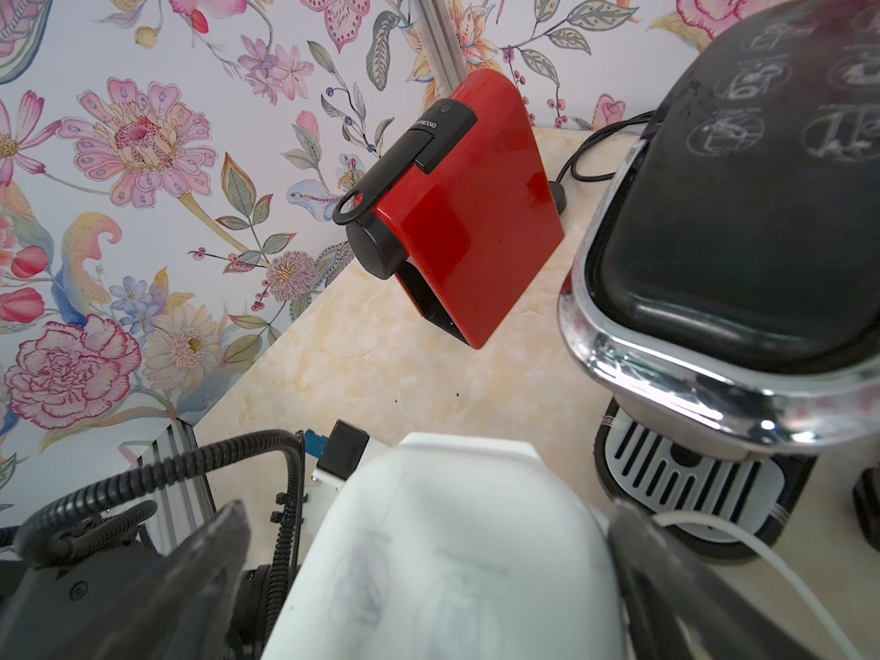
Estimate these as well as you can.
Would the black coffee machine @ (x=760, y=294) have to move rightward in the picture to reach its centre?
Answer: no
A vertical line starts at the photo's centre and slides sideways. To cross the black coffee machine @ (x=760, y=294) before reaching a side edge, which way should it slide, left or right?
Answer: right
